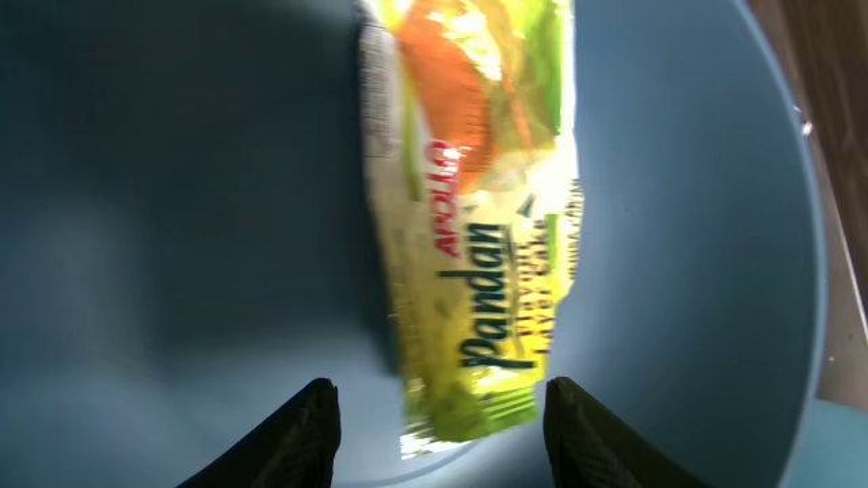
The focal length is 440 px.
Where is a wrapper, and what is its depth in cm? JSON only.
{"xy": [478, 197], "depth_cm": 11.9}
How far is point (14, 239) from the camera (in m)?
0.113
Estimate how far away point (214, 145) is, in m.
0.120
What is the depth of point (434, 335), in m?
0.114
